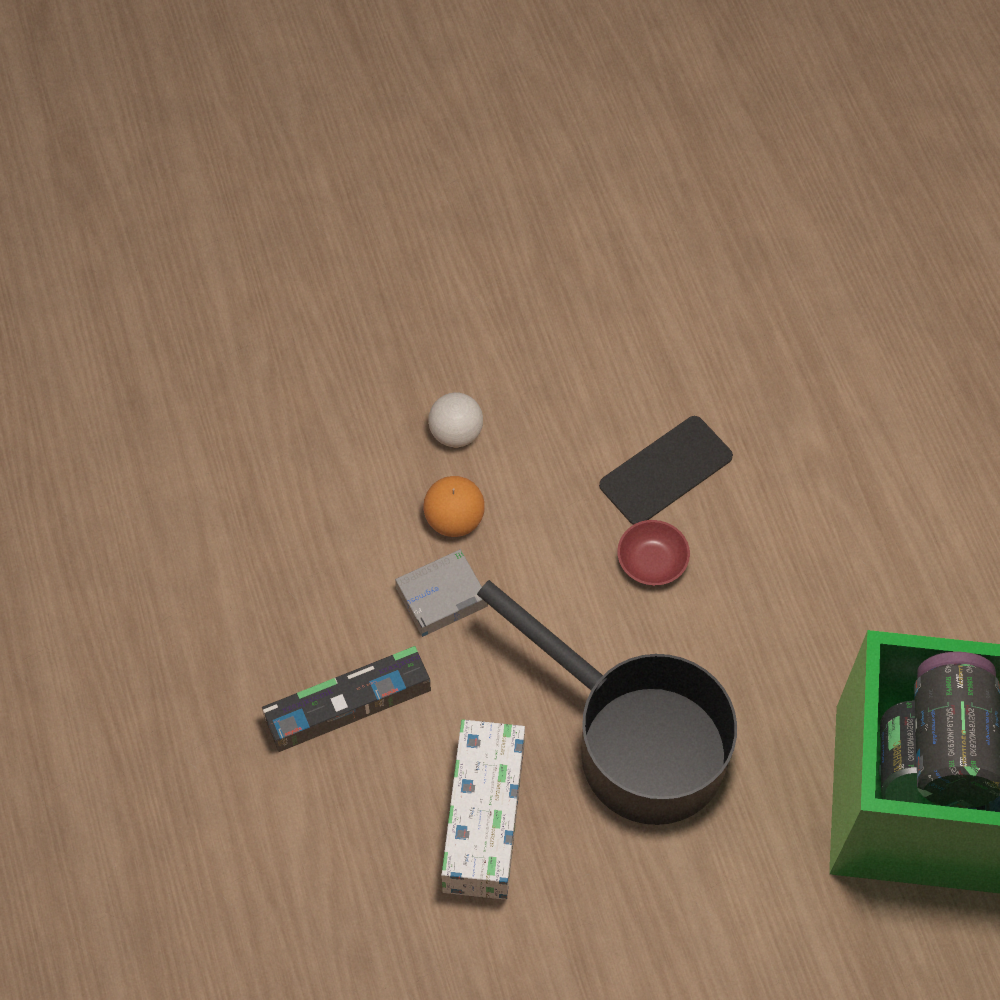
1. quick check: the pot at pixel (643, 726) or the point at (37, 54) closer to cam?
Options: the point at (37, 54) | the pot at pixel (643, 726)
the pot at pixel (643, 726)
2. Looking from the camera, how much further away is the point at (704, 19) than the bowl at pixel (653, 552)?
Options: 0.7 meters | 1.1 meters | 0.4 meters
0.4 meters
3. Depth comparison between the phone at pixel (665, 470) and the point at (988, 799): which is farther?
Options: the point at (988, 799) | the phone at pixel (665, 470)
the phone at pixel (665, 470)
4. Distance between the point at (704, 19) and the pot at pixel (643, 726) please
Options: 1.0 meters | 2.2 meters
1.0 meters
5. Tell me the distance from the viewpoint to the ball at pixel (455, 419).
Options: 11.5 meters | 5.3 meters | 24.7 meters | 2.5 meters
2.5 meters
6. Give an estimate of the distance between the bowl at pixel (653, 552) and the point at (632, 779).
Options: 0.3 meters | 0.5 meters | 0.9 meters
0.3 meters
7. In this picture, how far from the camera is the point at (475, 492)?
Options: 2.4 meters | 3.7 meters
2.4 meters
